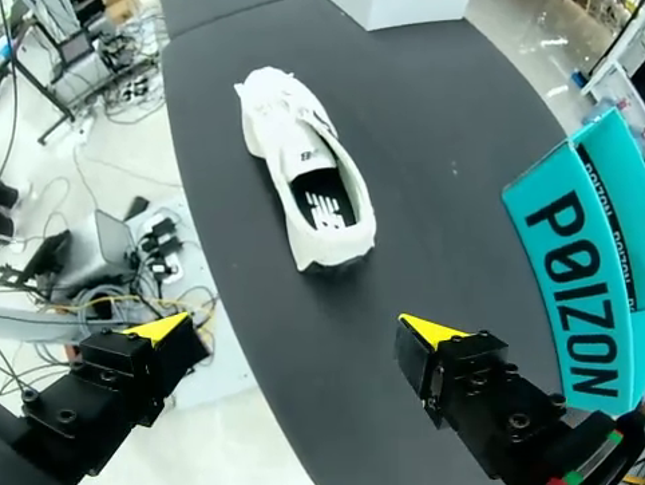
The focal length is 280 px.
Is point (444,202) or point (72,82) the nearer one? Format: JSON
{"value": "point (444,202)"}
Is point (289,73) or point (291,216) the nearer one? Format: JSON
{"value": "point (291,216)"}
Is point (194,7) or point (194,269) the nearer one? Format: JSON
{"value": "point (194,7)"}
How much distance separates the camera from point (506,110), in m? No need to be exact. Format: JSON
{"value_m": 0.40}
